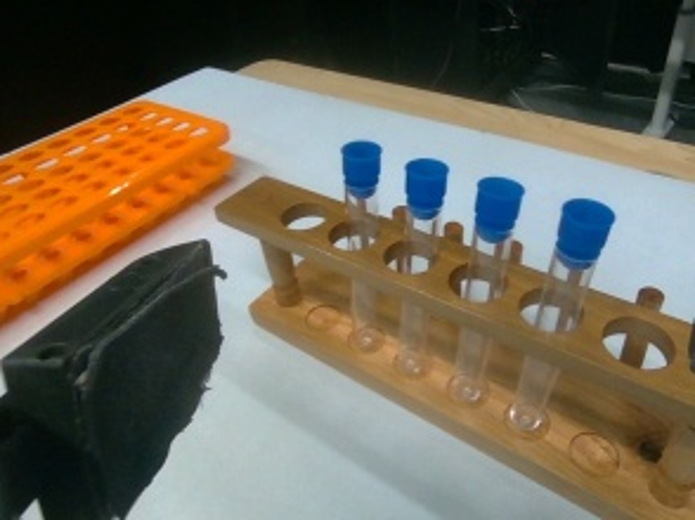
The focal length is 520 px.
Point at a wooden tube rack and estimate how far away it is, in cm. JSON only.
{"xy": [622, 417], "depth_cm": 22.5}
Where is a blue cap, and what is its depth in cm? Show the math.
Pixel: (499, 192)
Endpoints: (493, 242), (502, 179)
Size in pixels = sqrt((502 - 493)**2 + (242 - 179)**2) = 64 px
Real size ~ 2.2 cm
Depth = focal length * real size / size in pixels = 520 * 2.2 / 64 = 17.9 cm
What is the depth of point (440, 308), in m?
0.194
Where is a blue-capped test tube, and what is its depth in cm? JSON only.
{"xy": [587, 216], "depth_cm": 16.1}
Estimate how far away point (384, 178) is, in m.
0.421
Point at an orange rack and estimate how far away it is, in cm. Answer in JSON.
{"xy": [3, 230], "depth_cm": 31.4}
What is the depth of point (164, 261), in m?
0.079
